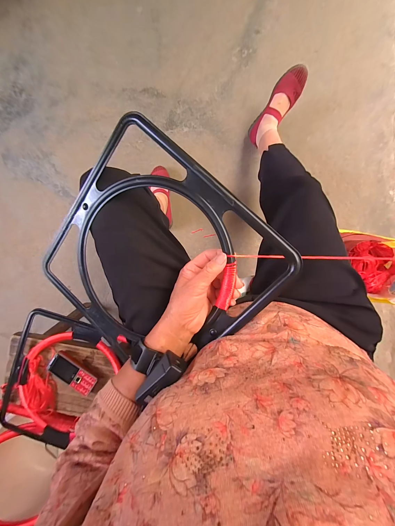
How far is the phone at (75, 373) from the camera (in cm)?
54.1
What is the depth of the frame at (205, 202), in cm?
32.5
